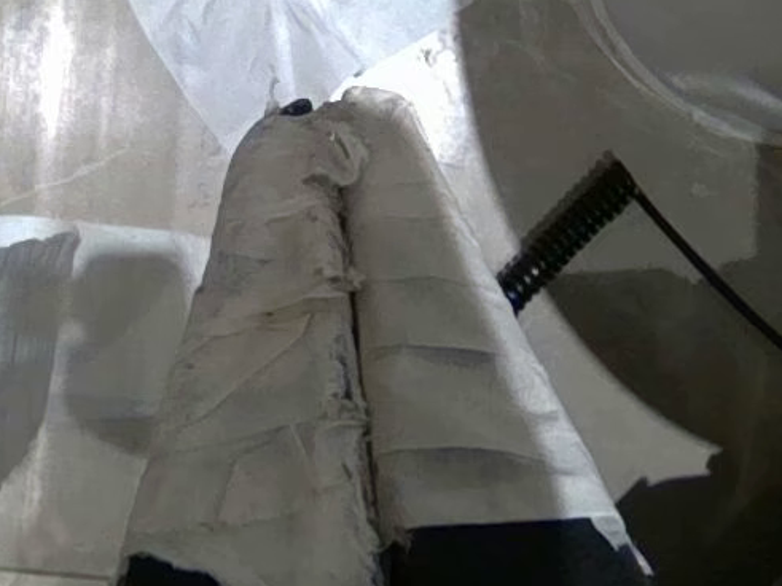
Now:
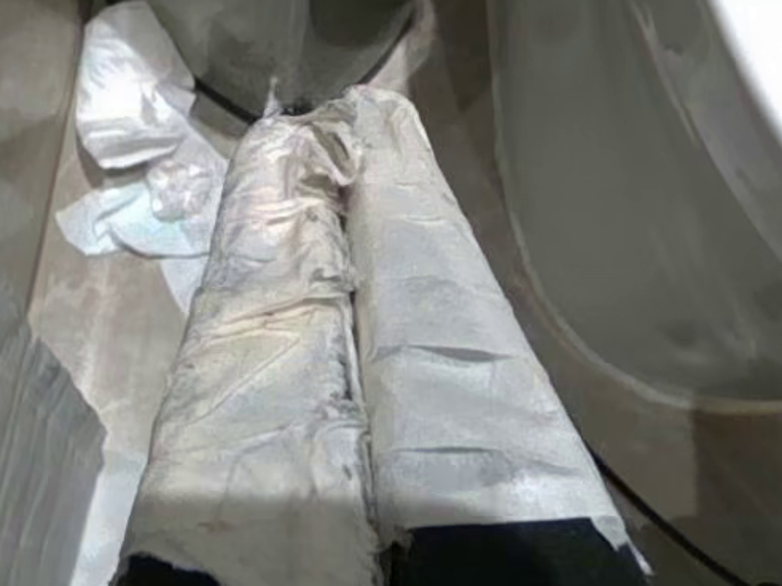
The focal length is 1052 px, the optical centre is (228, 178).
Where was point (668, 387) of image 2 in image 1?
[738, 122]
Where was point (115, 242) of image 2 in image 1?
out of view
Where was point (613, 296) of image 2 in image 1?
[695, 26]
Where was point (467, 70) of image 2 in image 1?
out of view
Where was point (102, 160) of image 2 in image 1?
out of view
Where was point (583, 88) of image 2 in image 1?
out of view
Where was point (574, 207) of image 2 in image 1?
out of view
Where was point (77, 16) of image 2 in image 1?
out of view
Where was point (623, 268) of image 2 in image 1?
out of view
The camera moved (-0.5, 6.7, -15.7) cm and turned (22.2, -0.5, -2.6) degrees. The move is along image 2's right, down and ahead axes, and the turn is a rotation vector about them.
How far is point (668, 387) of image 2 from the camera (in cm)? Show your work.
In image 1: (738, 122)
Lens distortion: small
Without the rotation = (738, 122) rotated by (-22.2, 0.5, 2.6) degrees = (774, 570)
Parallax in y = 570 − 387 = 183 px
Pixels from centre = 570 − 178 = 392 px
Depth = (focal length × move down − pixels from centre × move ahead) ÷ parallax = (1052 × 6.7 − 392 × (-15.7)) ÷ 183 = (7048.4 − (-6154.4)) ÷ 183 = 13202.8 ÷ 183 = 72.1 cm
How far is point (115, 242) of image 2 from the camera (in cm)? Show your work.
In image 1: out of view, so can't triangulate
Depth ≈ 76.9 cm
